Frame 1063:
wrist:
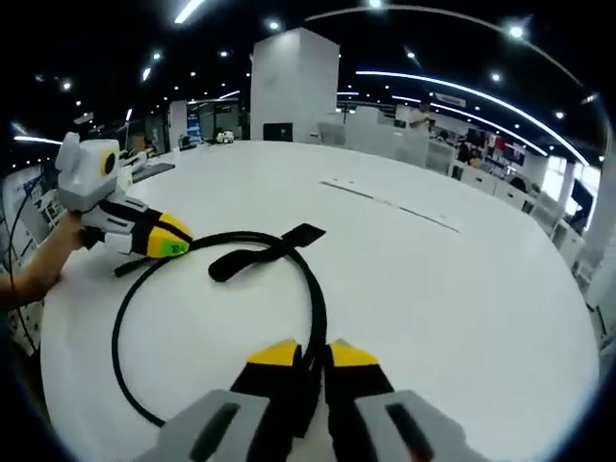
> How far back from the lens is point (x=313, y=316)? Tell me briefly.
14.2 centimetres, roughly.
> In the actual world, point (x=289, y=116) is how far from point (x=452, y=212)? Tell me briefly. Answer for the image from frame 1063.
Best guess: 287.0 centimetres.
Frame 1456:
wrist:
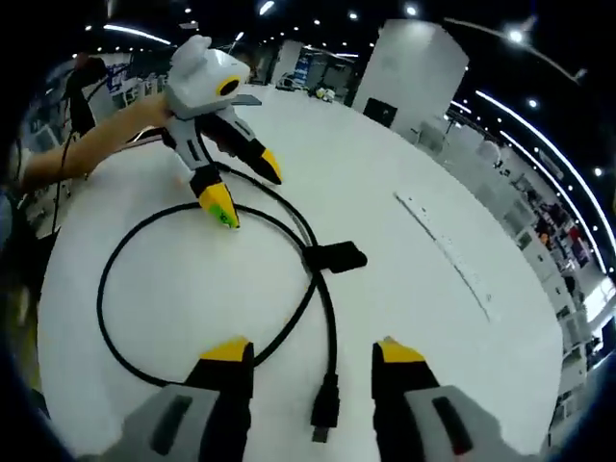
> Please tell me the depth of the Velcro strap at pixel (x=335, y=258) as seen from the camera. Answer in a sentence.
That's 21.0 centimetres.
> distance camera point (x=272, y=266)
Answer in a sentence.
I'd say 18.5 centimetres.
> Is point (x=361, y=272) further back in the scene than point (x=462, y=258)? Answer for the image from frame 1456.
No
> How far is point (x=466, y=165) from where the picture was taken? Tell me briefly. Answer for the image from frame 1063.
Close to 166.9 centimetres.
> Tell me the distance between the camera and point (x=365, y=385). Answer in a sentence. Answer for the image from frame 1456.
It's roughly 12.6 centimetres from the lens.
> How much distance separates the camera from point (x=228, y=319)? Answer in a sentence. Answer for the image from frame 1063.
It's 13.8 centimetres away.
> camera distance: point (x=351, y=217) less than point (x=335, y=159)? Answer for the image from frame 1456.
Yes
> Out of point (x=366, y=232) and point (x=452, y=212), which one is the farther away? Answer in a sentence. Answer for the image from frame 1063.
Point (x=452, y=212) sits farther back.
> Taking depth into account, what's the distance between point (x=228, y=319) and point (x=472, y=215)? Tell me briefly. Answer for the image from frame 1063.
Estimated: 48.6 centimetres.
